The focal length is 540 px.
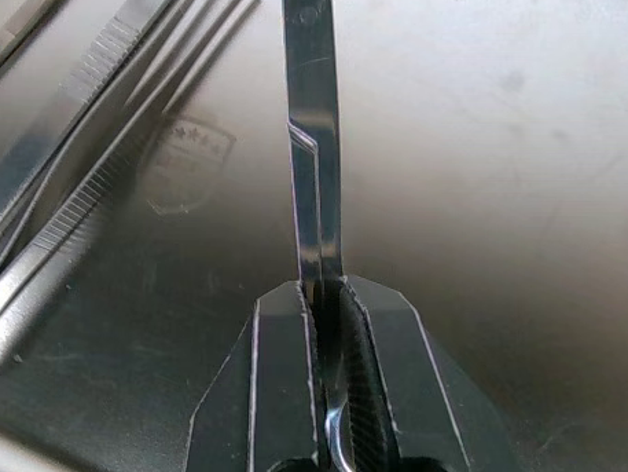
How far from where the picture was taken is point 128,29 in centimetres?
15.2

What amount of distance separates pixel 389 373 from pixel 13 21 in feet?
0.51

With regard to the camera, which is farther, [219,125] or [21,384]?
[219,125]

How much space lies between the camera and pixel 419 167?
0.462 ft

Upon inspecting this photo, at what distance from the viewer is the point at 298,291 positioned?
0.09 m

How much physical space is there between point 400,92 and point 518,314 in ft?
0.21

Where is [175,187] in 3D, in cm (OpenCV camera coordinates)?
(-3.5, -1.2, 13.5)

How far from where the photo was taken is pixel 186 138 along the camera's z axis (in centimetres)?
14.1

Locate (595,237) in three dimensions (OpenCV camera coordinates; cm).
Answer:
(6.7, 0.0, 13.5)

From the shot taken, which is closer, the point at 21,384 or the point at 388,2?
the point at 21,384

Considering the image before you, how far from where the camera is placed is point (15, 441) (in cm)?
11.4

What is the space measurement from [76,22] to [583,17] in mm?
144

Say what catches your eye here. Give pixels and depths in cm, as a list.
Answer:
- flat metal instrument (305, 101): 9.9 cm

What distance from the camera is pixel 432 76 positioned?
15.0 cm

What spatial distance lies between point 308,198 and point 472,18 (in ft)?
0.29

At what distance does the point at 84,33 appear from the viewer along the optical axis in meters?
0.15

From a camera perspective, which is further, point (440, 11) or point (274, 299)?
point (440, 11)

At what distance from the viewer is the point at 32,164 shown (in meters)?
0.14
